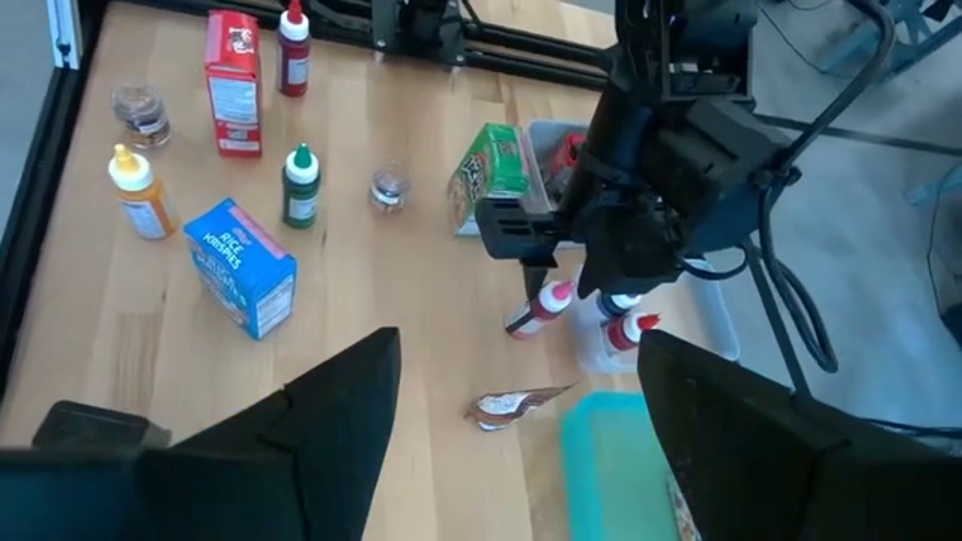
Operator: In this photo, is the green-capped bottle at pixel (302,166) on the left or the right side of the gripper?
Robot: left
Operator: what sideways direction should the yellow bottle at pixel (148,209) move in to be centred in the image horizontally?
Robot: right
